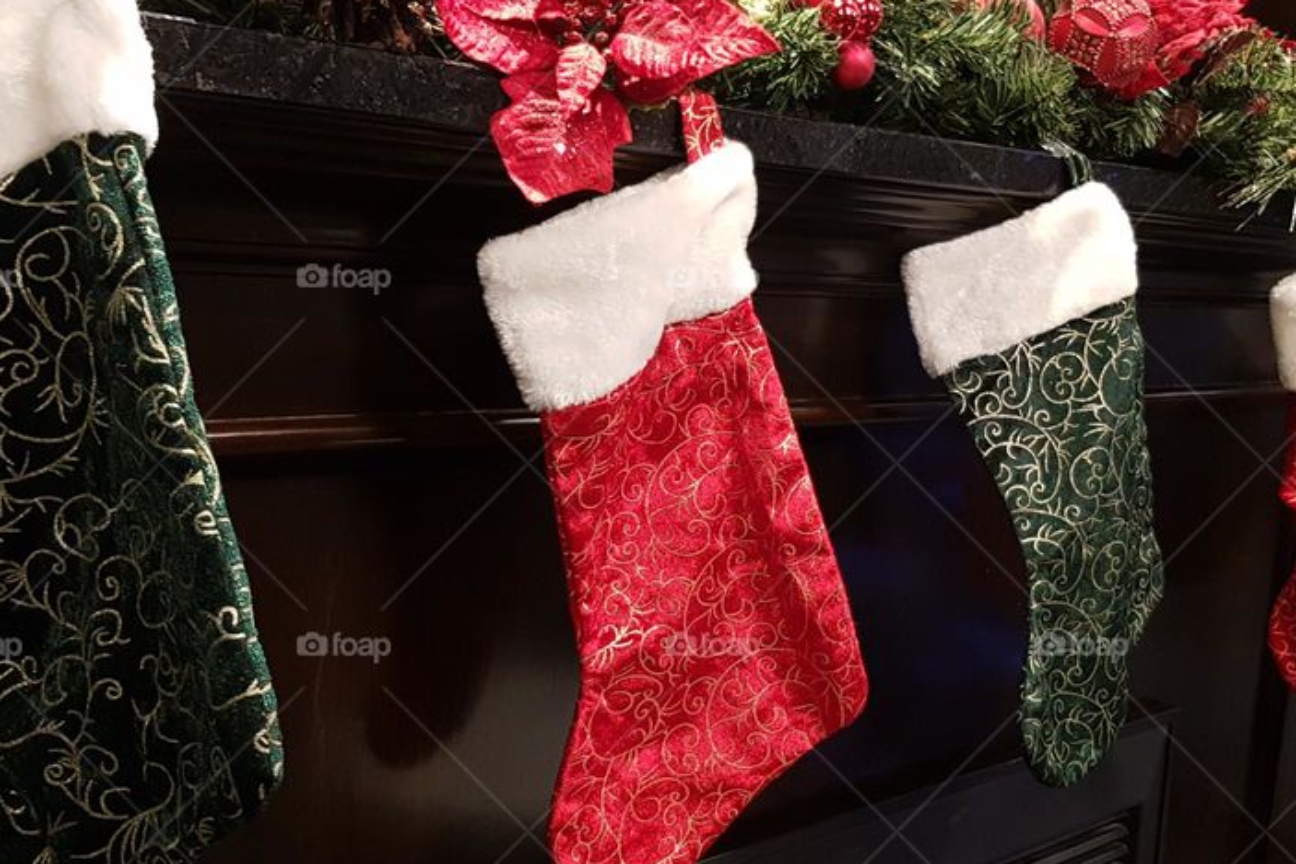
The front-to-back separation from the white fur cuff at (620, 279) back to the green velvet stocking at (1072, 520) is 26.7 cm.
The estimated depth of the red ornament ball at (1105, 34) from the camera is 129.1 cm.
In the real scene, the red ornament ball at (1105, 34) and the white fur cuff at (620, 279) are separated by 49.2 cm, point to point.
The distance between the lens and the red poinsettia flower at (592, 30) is 99.9 cm.
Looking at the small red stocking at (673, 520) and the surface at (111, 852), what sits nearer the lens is the surface at (111, 852).
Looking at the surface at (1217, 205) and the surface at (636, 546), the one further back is the surface at (1217, 205).
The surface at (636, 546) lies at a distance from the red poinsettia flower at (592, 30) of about 32.8 cm.
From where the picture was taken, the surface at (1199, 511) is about 170.3 cm away.
